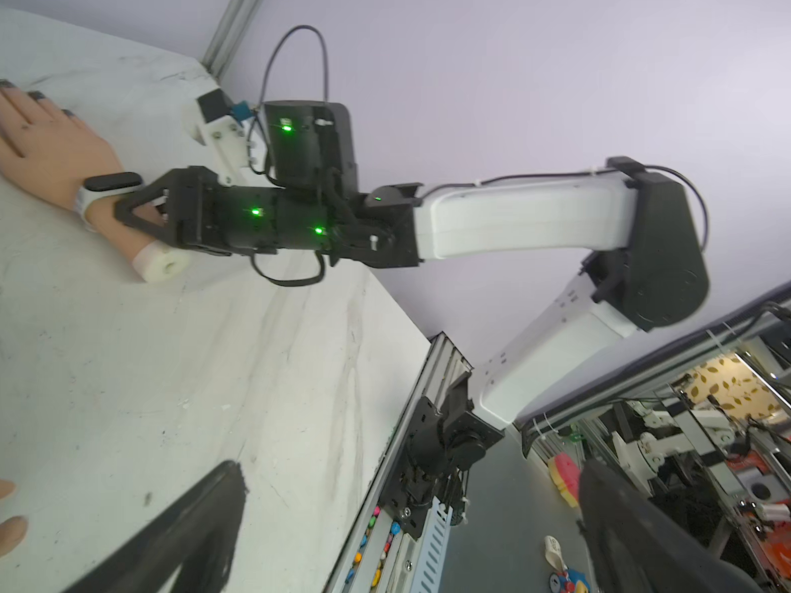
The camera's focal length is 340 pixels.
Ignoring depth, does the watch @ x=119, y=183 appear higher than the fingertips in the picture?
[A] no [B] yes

[B]

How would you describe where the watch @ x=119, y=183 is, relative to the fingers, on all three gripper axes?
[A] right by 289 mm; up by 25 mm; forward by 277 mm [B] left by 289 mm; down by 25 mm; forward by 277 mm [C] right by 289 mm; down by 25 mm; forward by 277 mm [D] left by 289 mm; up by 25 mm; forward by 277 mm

[D]

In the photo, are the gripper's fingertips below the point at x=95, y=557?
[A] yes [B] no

[B]

